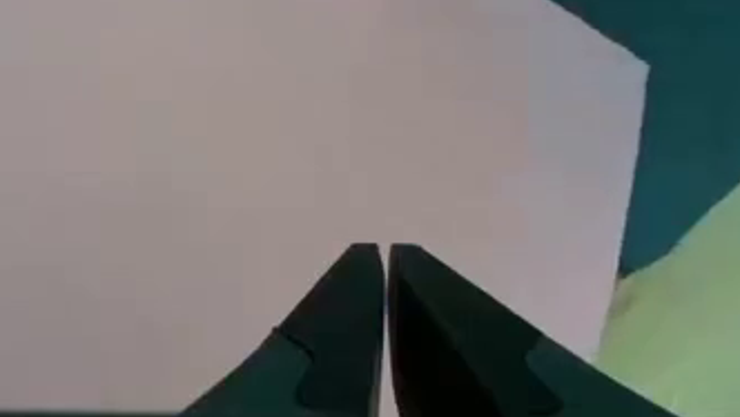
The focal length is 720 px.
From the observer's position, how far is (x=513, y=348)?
0.07m

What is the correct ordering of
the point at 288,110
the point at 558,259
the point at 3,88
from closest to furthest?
the point at 3,88, the point at 288,110, the point at 558,259

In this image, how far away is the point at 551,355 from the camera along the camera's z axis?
2.83 inches

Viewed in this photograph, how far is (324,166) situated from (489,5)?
95 millimetres

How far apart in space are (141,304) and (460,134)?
0.12 metres

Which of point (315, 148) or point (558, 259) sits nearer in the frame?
point (315, 148)

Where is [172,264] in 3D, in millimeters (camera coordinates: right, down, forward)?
(-56, 16, 202)

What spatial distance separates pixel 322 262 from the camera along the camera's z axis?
222mm

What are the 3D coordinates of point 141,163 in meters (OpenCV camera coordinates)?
(-0.066, -0.013, 0.203)

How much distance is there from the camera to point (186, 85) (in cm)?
21.2

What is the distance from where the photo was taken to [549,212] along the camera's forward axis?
0.26 meters

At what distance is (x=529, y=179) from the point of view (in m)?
0.26

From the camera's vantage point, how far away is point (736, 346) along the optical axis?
0.29 m

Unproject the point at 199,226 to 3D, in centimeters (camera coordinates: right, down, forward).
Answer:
(-5.0, 0.5, 20.7)

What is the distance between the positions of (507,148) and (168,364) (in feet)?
0.45

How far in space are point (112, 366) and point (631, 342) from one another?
18.0 centimetres

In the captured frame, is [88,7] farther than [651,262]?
No

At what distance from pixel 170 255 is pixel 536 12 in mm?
166

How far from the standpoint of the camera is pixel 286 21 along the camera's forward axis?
230 mm

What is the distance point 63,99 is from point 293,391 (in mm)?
162

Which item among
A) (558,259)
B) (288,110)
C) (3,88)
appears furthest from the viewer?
(558,259)

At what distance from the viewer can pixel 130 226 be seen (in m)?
0.20

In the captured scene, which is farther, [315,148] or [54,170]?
[315,148]
